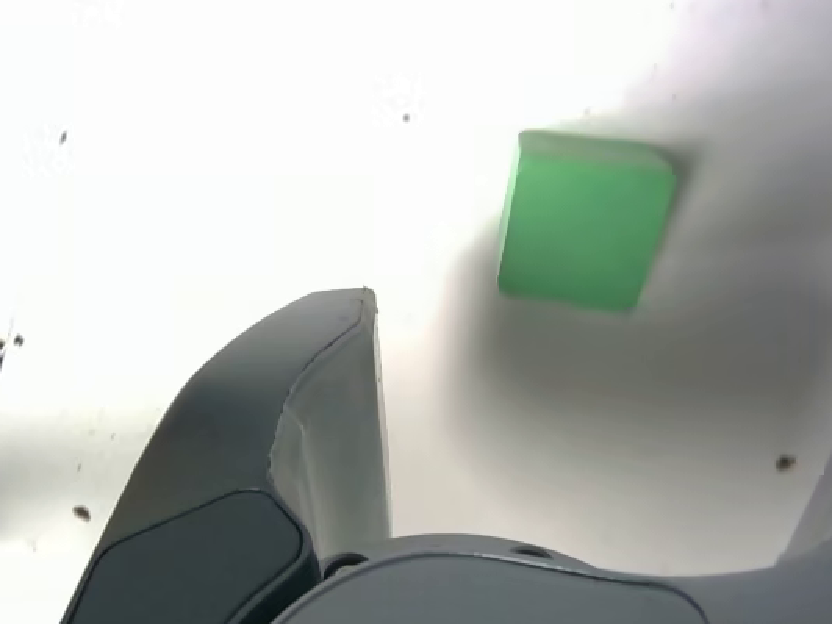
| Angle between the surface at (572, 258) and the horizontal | 2° |
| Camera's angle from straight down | 26° |
